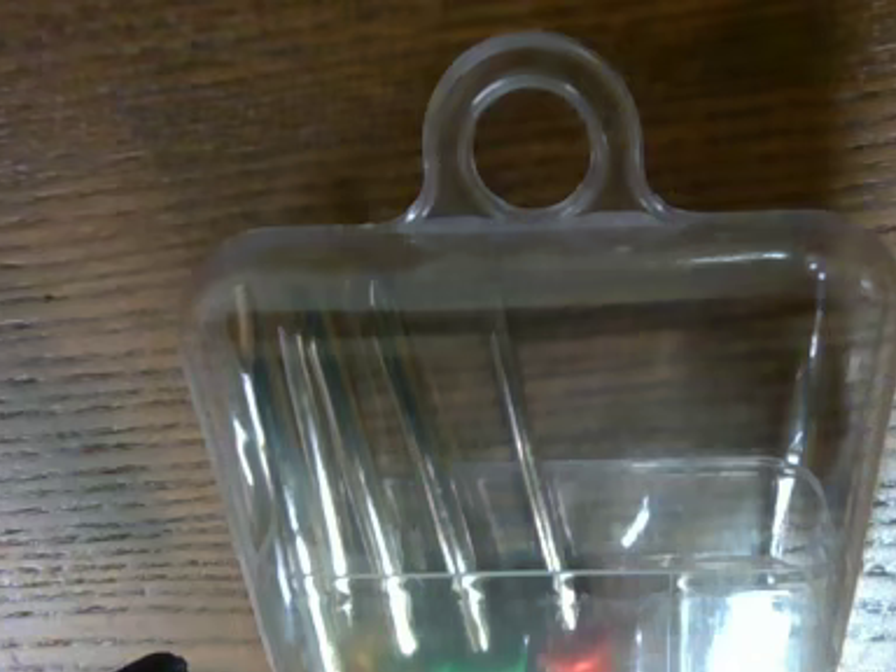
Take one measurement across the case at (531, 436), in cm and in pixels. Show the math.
Physical span ≈ 8.8 cm
Edges: (206, 436), (883, 436)
Span in pixels = 883 - 206 = 677 px
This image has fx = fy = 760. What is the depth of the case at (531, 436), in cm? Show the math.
Distance = focal length · physical span / span in pixels = 760 · 8.8 / 677 = 9.9 cm
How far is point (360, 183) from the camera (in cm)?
8.5
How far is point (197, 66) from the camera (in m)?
0.080
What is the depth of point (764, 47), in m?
0.079
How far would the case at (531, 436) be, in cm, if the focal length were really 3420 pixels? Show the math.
Distance = focal length · physical span / span in pixels = 3420 · 8.8 / 677 = 44.5 cm
